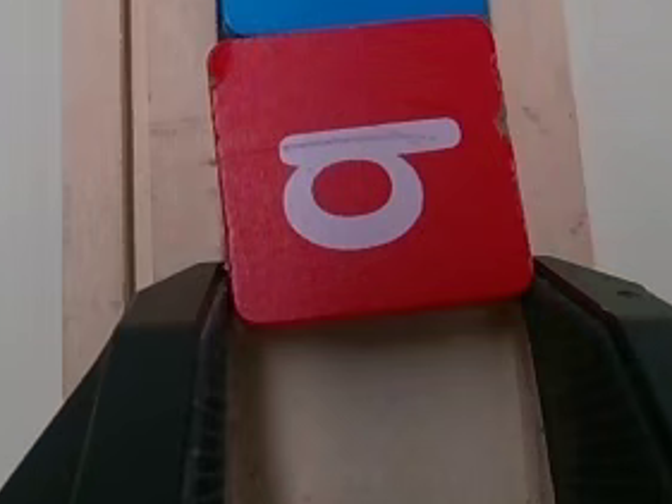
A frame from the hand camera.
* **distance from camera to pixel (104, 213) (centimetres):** 10.5
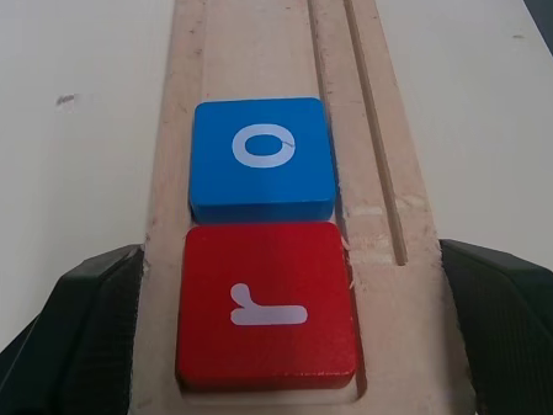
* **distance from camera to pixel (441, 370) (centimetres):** 8.6
